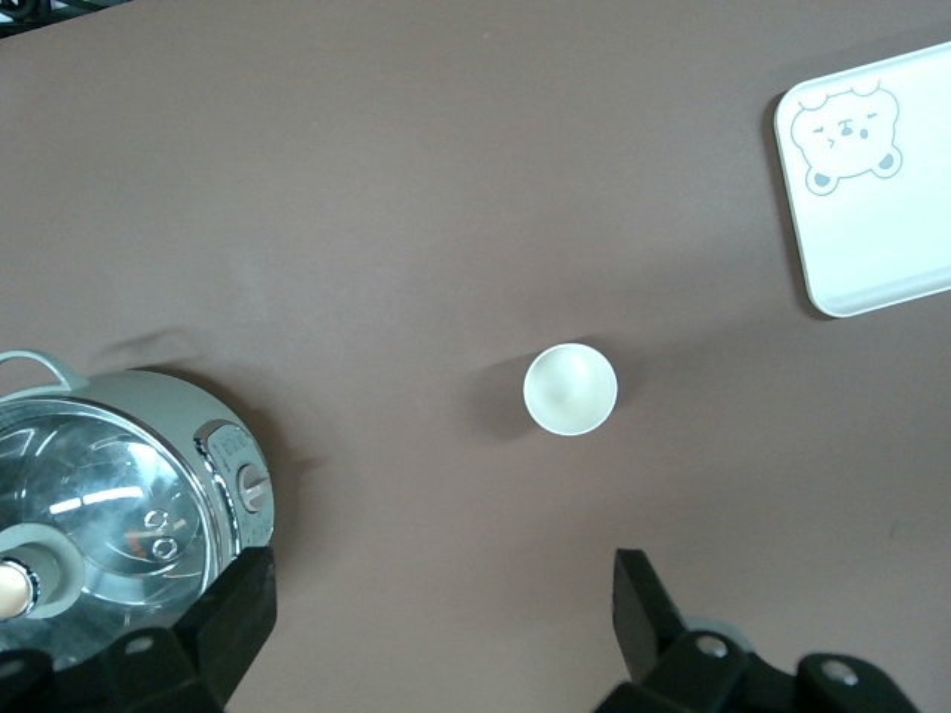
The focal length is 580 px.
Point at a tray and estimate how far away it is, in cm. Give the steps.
Location: (864, 132)
Endpoints: (859, 69), (906, 299)
Span in pixels = sqrt((906 - 859)**2 + (299 - 69)**2) = 235 px
Real span ~ 21.9 cm
Depth = focal length * real span / span in pixels = 580 * 21.9 / 235 = 54.1 cm
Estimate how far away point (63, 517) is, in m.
0.508
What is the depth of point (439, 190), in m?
0.538
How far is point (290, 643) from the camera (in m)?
0.585
